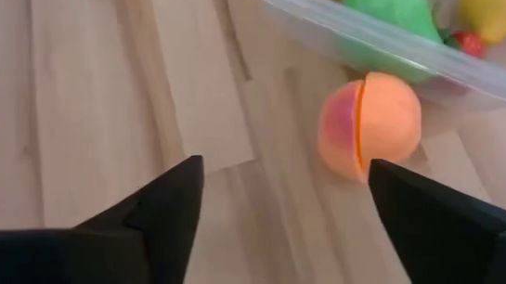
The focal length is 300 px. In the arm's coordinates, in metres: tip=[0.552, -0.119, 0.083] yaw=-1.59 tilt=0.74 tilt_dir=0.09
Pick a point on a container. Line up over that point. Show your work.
Container: at (473, 83)
Spot straight below the gripper: (285, 195)
Gap right in the image ≈ 0.082 m
Gap up in the image ≈ 0.039 m
Image right, in the arm's axes = (cos(yaw), sin(yaw)) = (cos(-1.59), sin(-1.59)) = (-0.019, -1.000)
Image up, in the arm's axes = (-sin(yaw), cos(yaw)) = (1.000, -0.019)
Move = gap right * image right + gap up * image up = 0.082 * (-0.019, -1.000) + 0.039 * (1.000, -0.019) = (0.037, -0.083) m
Target = tip + move = (0.552, -0.119) + (0.037, -0.083) = (0.589, -0.202) m
Length of the move = sqrt(0.037^2 + (-0.083)^2) = 0.091 m
Already lined up (within 0.02 m)? 0.091 >= 0.02, so no
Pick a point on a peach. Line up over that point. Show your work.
Peach: at (370, 116)
Spot straight below the gripper: (285, 195)
Gap right in the image ≈ 0.041 m
Gap up in the image ≈ 0.031 m
Image right, in the arm's axes = (cos(yaw), sin(yaw)) = (cos(-1.59), sin(-1.59)) = (-0.019, -1.000)
Image up, in the arm's axes = (-sin(yaw), cos(yaw)) = (1.000, -0.019)
Move = gap right * image right + gap up * image up = 0.041 * (-0.019, -1.000) + 0.031 * (1.000, -0.019) = (0.030, -0.042) m
Target = tip + move = (0.552, -0.119) + (0.030, -0.042) = (0.582, -0.161) m
Length of the move = sqrt(0.030^2 + (-0.042)^2) = 0.052 m
Already lined up (within 0.02 m)? 0.052 >= 0.02, so no
